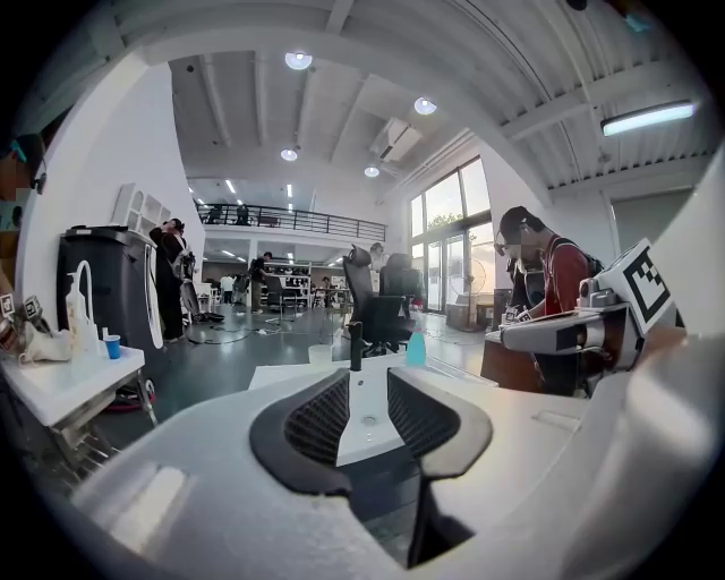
The camera's distance to the point at (275, 341) comes out to 7.1 ft.
distance from the point at (241, 355) to the point at (480, 275) is roughly 15.6 ft
The point at (271, 236) has a depth from the camera of 17.4 ft.
The Euclidean distance from the point at (307, 349) to the point at (271, 236) measures 15.8 ft.
Looking through the camera, the point at (337, 263) is about 24.2 ft away.
From where the picture was taken, the point at (307, 349) is about 6.5 ft away.
